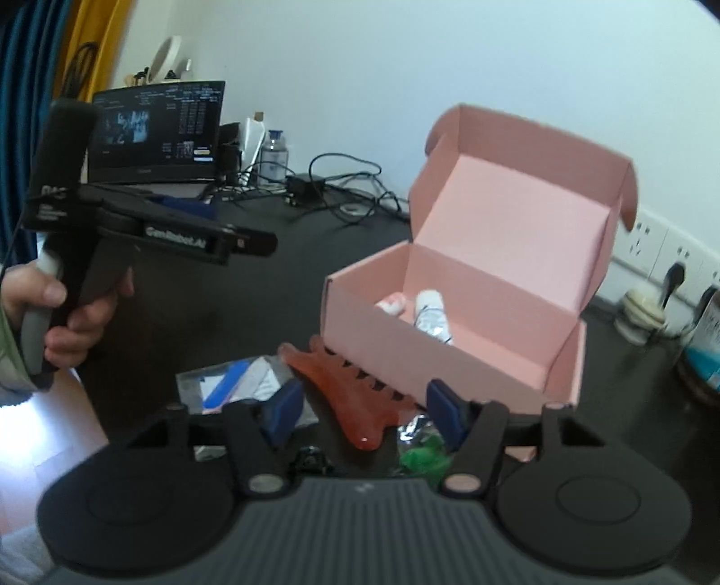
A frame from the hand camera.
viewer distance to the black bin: no black bin in this image
lens-to-laptop distance: 581 millimeters
the white tube near (432, 315) depth (from camera): 276 millimeters
